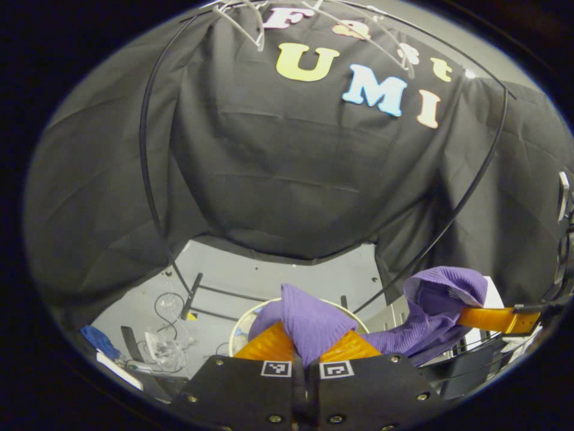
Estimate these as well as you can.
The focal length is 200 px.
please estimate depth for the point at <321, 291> about 917mm
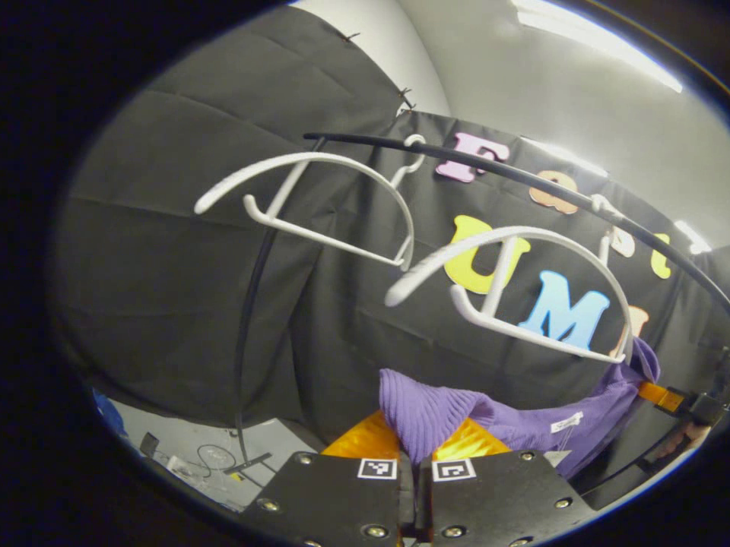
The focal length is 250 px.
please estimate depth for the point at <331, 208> about 1010mm
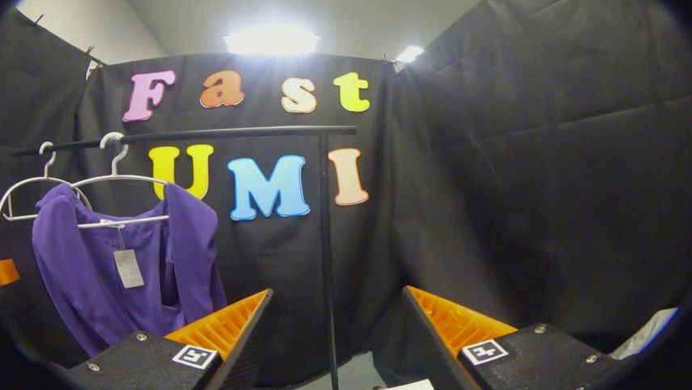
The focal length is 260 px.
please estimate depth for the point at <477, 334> about 86mm
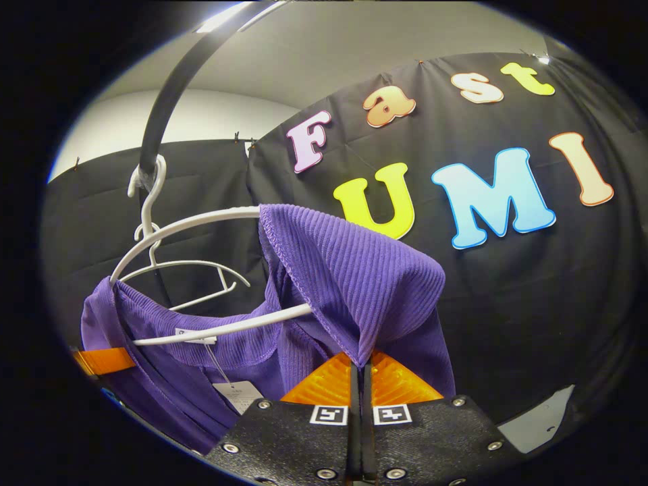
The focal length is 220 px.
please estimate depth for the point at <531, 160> about 395mm
